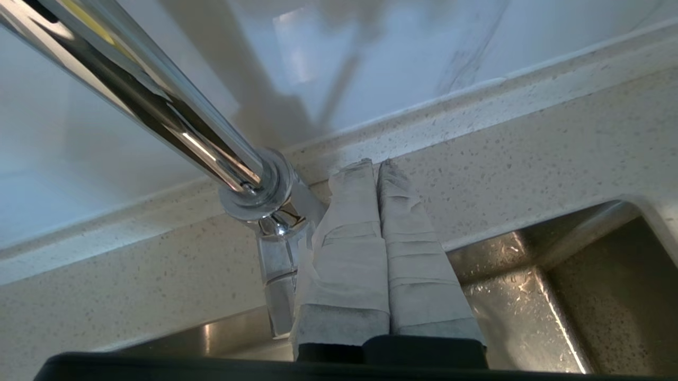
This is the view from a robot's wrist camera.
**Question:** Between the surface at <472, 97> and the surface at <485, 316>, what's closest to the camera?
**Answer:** surface at <472, 97>

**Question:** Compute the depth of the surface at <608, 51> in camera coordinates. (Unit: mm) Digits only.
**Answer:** 282

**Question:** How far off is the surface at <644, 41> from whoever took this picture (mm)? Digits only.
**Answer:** 280

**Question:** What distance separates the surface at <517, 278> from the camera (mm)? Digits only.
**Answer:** 457

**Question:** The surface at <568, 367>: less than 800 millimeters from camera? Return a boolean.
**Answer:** true

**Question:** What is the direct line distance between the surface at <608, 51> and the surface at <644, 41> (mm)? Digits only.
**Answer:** 29

